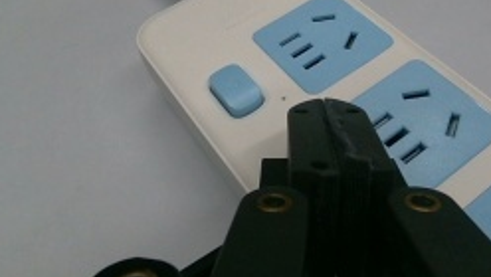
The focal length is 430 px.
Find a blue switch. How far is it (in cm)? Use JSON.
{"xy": [236, 88], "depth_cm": 12.7}
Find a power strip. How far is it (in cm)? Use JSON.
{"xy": [426, 125], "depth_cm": 11.5}
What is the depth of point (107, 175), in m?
0.151
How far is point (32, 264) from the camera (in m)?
0.136
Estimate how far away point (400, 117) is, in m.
0.117
